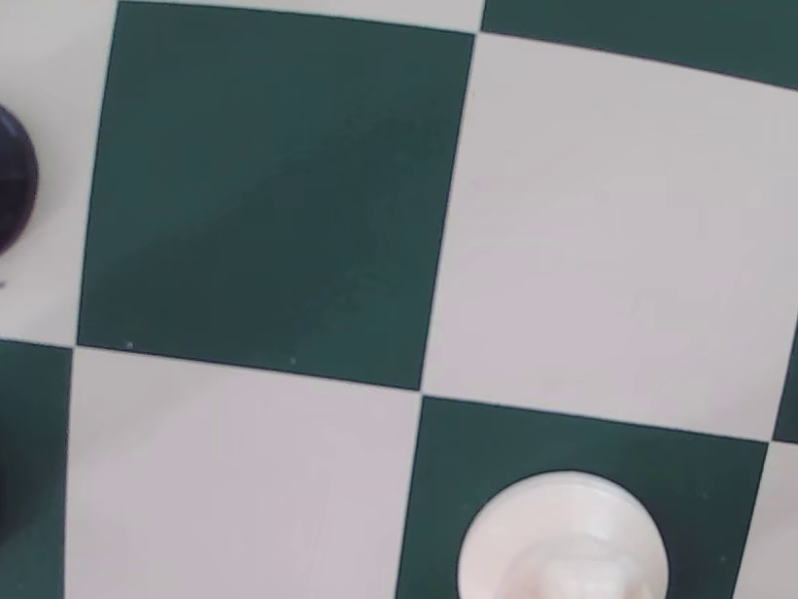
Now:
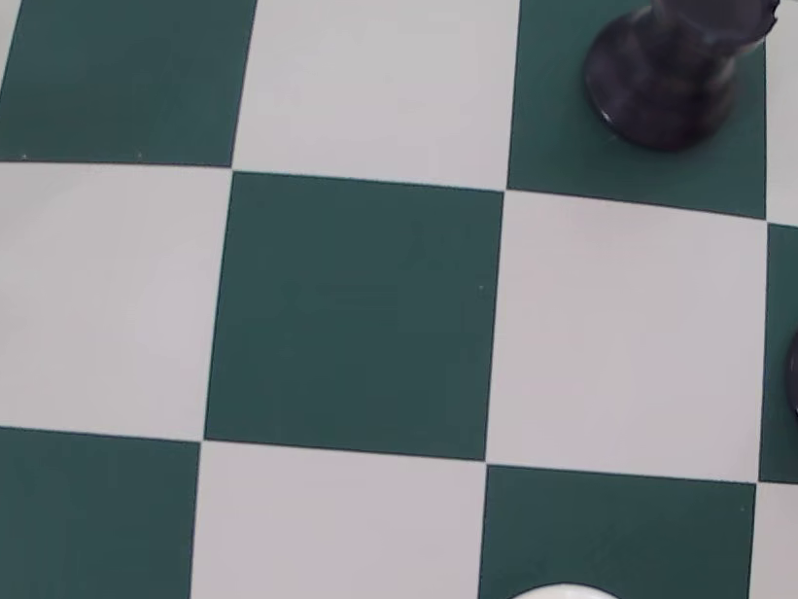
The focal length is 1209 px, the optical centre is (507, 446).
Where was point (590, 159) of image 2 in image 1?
out of view
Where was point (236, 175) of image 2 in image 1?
[430, 399]
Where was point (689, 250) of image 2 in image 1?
out of view
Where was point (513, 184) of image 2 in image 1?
[787, 432]
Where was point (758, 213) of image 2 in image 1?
out of view
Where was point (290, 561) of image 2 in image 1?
out of view
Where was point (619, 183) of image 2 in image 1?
out of view
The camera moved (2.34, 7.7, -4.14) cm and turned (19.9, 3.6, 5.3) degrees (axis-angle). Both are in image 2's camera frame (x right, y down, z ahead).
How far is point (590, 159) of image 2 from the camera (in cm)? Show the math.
Same point in image 1: out of view, so can't triangulate
Estimated depth ≈ 16.7 cm
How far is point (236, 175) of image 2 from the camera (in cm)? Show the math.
Same point in image 1: (430, 399)
Lens distortion: too large to triangulate
Estimated depth ≈ 16.1 cm
